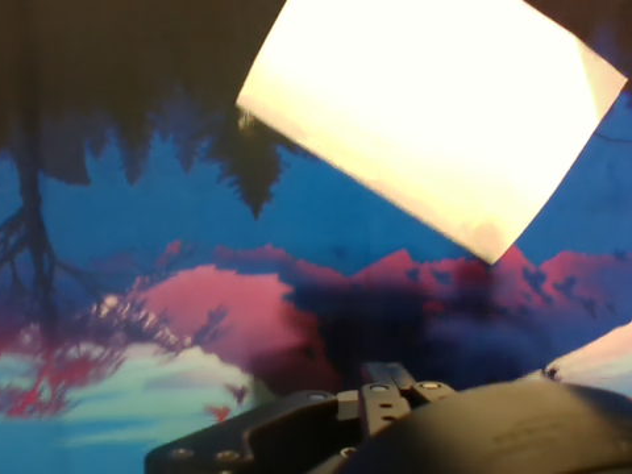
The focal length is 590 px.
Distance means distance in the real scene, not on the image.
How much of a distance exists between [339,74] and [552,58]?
0.445 ft

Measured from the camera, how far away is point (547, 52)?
389mm

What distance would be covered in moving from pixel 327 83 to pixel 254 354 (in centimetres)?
19.8

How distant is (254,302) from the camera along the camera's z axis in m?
0.425

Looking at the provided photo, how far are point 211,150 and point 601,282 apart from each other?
0.292 meters

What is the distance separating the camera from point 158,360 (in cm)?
42.6

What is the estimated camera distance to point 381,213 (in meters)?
0.423

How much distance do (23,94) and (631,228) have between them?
43.4 centimetres

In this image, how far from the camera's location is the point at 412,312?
0.431 m

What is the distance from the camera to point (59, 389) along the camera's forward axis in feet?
1.390

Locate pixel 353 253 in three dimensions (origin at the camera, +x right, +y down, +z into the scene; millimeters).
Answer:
(27, 12, 425)

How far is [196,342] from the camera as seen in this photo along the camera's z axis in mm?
426

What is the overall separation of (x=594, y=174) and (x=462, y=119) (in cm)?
10.3

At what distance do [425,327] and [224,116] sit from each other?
20.7cm

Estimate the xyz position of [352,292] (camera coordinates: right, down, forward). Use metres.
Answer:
(0.026, 0.040, 0.428)

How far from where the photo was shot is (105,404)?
0.427 m

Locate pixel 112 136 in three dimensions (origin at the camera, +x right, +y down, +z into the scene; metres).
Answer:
(-0.142, -0.070, 0.409)

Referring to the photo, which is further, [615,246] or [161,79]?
[615,246]

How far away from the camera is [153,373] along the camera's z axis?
1.399ft

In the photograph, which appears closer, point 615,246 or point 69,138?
point 69,138
